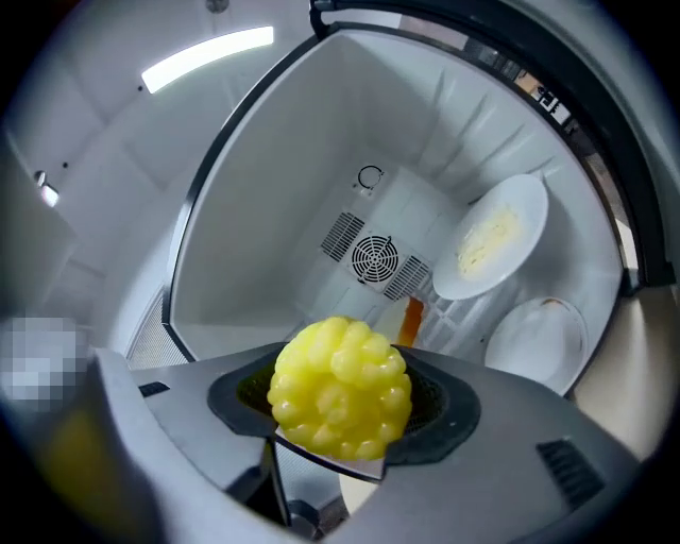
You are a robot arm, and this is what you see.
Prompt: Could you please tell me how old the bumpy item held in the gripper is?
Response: The photo can't show its age.

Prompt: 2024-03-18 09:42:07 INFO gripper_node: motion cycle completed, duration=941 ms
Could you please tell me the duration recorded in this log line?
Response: The recorded duration is 941 ms.

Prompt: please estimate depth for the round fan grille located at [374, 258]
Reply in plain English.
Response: That's 26.7 centimeters.

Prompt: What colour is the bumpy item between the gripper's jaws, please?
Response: Yellow.

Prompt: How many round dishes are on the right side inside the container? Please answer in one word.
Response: Two

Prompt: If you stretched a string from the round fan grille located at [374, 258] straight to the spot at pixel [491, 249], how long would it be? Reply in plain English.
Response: Straight line: 17.7 centimeters.

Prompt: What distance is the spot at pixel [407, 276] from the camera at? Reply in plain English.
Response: Close to 26.3 centimeters.

